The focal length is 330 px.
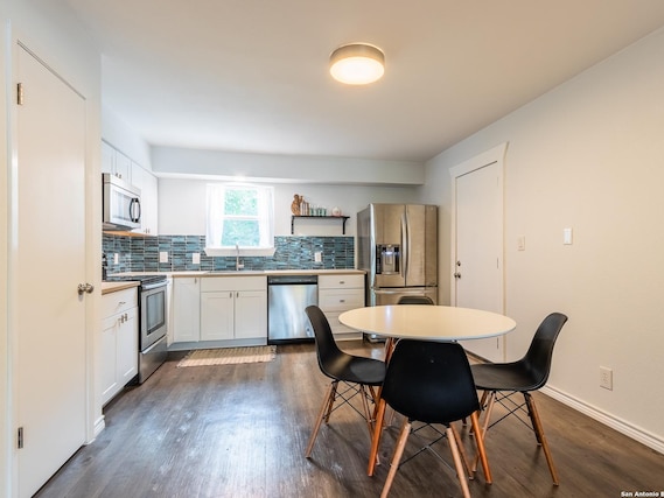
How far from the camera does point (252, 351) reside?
3.87m

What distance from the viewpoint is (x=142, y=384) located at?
2.95 metres

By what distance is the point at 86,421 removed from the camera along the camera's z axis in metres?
2.01

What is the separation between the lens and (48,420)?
167 centimetres

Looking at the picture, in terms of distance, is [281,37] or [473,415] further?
[281,37]

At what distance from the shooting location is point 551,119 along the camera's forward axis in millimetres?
2493

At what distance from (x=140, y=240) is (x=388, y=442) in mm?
3699

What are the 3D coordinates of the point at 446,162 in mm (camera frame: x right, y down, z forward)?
(1421, -1067, 4052)

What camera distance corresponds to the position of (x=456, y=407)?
4.48 feet

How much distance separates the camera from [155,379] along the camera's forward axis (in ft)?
10.0

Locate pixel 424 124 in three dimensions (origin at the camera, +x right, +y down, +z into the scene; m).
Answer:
(0.91, -1.22, 3.21)

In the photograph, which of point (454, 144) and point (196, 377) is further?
point (454, 144)

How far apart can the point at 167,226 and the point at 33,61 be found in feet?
9.87

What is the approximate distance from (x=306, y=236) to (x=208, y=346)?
1.87 m

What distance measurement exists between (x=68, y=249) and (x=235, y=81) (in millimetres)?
1520

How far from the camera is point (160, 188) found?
4.41m

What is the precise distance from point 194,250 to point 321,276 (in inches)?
67.9

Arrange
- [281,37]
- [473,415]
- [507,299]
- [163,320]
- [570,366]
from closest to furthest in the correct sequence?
[473,415] < [281,37] < [570,366] < [507,299] < [163,320]

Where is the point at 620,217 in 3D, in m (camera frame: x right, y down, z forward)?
(1.81, -0.20, 2.01)

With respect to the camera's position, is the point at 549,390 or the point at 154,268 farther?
the point at 154,268

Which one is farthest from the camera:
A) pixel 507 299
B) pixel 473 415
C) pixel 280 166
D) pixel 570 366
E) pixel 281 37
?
pixel 280 166

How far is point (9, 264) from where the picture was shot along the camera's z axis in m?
1.42

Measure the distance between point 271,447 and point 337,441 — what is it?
389 mm
